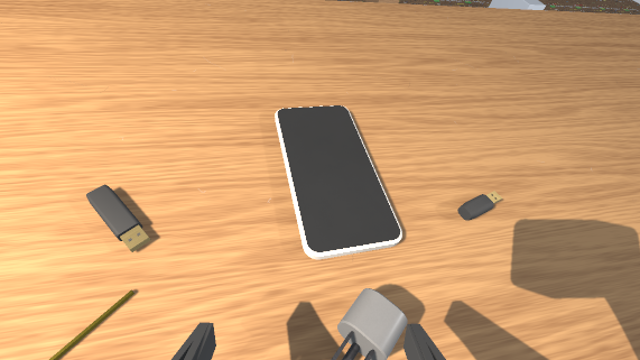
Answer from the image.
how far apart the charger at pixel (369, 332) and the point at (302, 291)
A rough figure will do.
5 cm

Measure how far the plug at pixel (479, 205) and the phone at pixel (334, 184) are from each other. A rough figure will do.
11 cm

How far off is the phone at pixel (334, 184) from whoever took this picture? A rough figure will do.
22 cm

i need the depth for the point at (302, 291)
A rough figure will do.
18 cm

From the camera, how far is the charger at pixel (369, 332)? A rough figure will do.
14 cm

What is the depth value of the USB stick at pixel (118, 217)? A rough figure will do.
18 cm

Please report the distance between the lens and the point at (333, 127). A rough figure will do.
26 cm

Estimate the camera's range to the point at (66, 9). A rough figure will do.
34 cm

